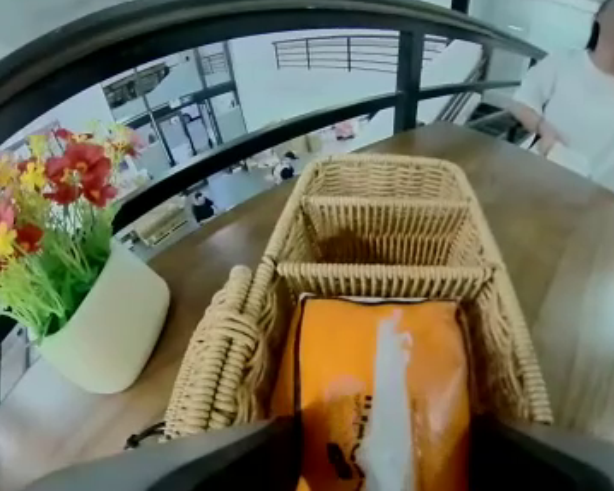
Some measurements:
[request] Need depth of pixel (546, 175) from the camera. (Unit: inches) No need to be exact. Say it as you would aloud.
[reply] Fourteen inches.
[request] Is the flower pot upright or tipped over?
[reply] upright
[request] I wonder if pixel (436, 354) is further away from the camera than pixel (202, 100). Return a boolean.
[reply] False
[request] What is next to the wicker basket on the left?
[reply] a white pot of flowers
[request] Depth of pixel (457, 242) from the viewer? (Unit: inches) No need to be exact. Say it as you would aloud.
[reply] Seven inches.
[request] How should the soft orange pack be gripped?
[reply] gently, by its sides
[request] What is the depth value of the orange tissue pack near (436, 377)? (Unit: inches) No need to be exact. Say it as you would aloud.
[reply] Three inches.
